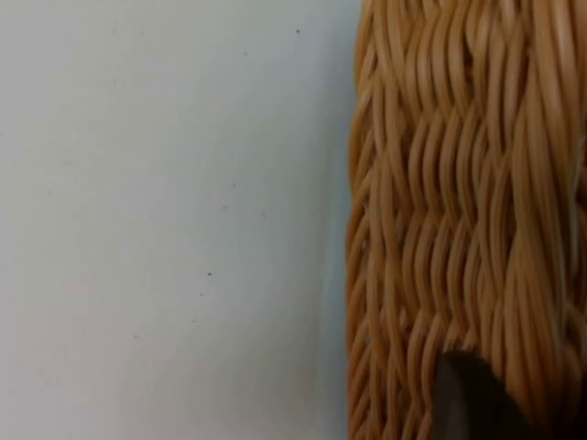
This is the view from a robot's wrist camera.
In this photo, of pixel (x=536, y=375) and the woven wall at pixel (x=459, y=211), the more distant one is the woven wall at pixel (x=459, y=211).
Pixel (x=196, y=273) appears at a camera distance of 208 millimetres.
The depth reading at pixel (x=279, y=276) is 227 millimetres.
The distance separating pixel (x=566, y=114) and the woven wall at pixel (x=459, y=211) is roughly 37 millimetres.
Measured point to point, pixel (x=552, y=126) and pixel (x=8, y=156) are 136 millimetres apart.
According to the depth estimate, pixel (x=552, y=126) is 99 millimetres from the camera.
